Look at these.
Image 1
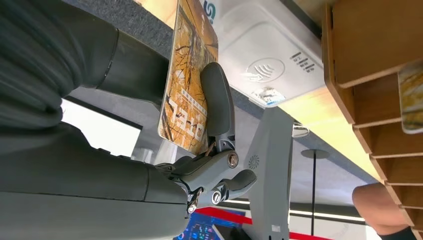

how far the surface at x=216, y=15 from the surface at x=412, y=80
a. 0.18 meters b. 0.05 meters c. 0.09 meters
c
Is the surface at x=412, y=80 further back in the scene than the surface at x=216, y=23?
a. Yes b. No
b
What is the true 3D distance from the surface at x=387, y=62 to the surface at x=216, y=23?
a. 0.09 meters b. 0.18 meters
a
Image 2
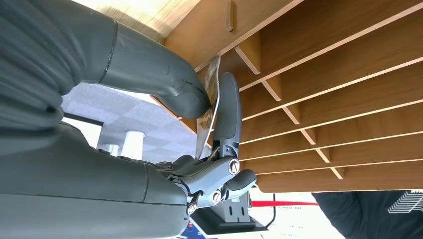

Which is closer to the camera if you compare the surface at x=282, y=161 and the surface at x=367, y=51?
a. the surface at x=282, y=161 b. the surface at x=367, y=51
b
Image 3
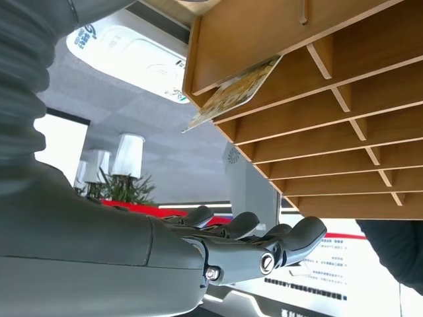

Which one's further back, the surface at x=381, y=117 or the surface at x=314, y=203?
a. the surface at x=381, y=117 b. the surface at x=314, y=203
b
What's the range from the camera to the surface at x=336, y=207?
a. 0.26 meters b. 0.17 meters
a
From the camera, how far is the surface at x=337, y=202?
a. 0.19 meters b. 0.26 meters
b
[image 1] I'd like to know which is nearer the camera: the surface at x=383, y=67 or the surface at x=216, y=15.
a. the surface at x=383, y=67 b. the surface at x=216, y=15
a
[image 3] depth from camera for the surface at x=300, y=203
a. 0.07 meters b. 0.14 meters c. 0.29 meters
c
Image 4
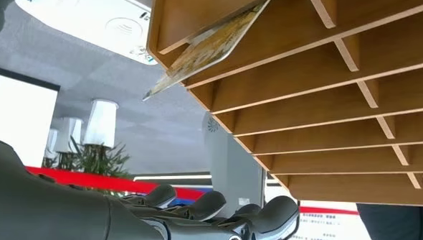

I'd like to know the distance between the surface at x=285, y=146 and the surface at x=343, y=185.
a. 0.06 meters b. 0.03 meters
a
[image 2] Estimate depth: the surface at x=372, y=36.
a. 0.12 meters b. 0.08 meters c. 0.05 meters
a
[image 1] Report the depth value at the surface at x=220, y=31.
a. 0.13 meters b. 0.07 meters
a
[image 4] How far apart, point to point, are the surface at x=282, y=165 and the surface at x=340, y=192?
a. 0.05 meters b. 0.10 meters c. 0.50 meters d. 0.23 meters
a
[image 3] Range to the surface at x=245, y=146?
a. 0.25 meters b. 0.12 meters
a
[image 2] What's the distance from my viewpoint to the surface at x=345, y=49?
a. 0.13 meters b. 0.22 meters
a
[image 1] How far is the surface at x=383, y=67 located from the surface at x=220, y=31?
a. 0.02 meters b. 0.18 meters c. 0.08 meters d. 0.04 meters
c
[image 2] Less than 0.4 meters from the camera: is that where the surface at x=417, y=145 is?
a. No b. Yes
b
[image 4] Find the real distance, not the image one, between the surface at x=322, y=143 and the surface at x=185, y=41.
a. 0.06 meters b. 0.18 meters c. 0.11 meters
c
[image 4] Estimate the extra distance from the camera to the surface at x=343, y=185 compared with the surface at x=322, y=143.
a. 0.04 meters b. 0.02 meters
a
